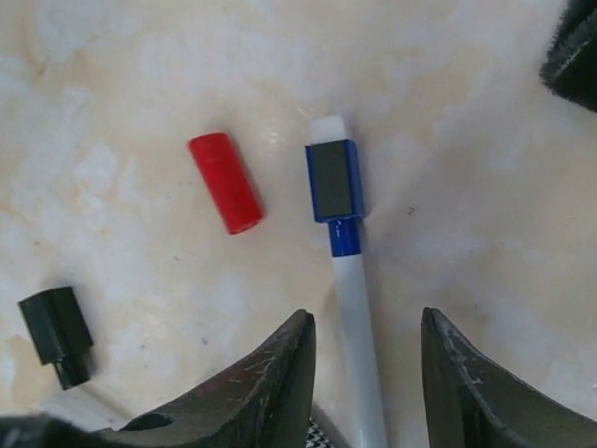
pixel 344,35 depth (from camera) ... 161 mm
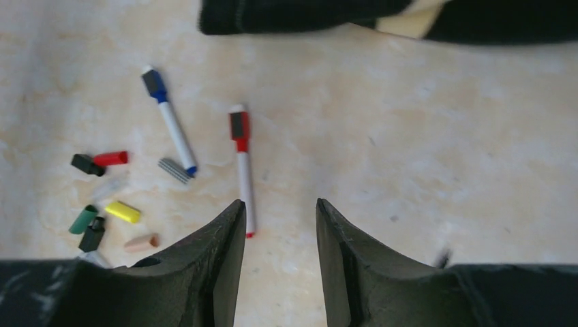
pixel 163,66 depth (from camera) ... 279 mm
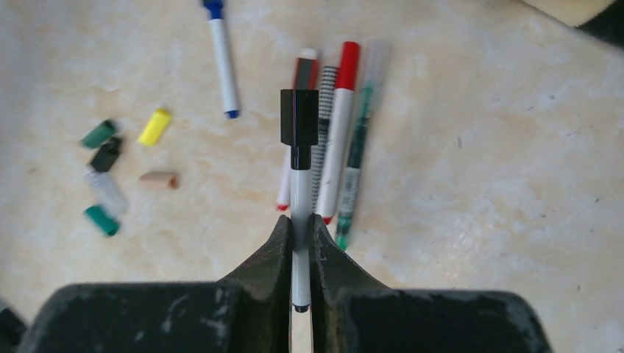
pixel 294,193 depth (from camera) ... 138 mm
